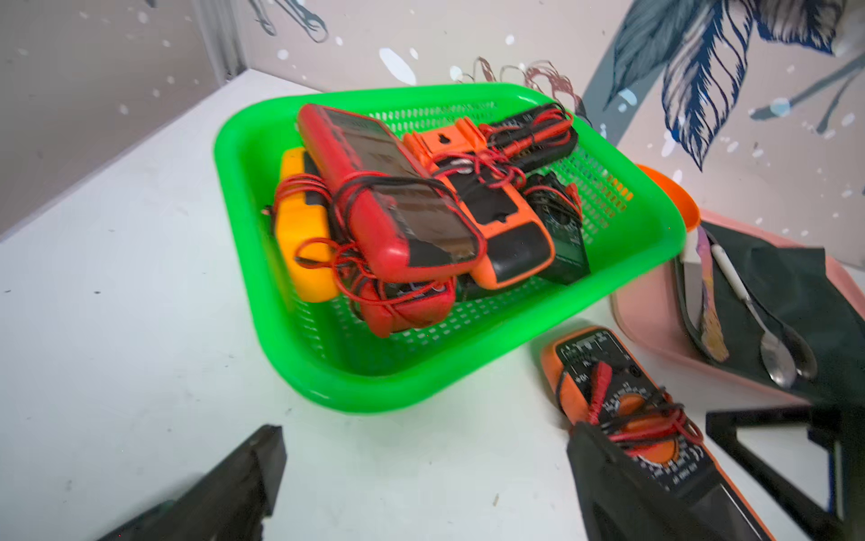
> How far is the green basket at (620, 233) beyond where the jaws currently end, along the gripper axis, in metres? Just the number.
0.25
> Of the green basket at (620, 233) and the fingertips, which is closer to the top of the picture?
the green basket at (620, 233)
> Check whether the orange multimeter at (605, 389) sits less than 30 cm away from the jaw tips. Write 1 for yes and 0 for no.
1
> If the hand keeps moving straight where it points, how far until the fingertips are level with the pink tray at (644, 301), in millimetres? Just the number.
226
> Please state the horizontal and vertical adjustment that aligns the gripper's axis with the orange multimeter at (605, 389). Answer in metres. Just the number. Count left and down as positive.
[-0.13, 0.09]
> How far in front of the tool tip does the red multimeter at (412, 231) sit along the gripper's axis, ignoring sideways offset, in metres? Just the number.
0.11
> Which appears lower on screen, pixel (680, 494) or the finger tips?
pixel (680, 494)
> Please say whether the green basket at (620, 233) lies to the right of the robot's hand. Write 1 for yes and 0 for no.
1
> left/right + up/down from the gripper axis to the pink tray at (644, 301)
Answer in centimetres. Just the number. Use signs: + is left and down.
[-25, 10]
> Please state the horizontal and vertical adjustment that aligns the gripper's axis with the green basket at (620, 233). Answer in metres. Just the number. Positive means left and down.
[-0.21, 0.03]
